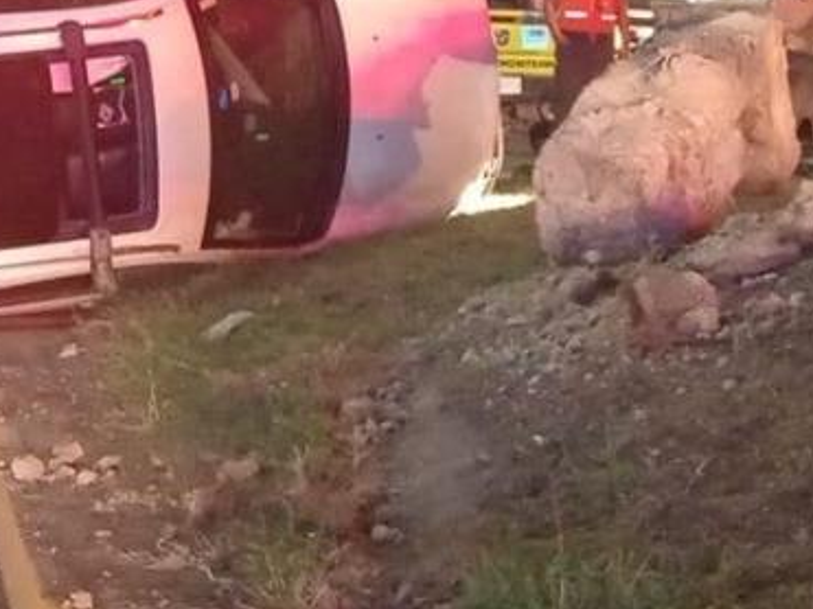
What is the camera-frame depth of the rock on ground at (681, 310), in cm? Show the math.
Edges: (628, 306), (723, 306)
Real size across the view ~ 29.4 cm
Size in pixels = 723 - 628 = 95 px
Focal length ~ 2330 px
Distance = focal length * real size / size in pixels = 2330 * 29.4 / 95 = 721.1 cm
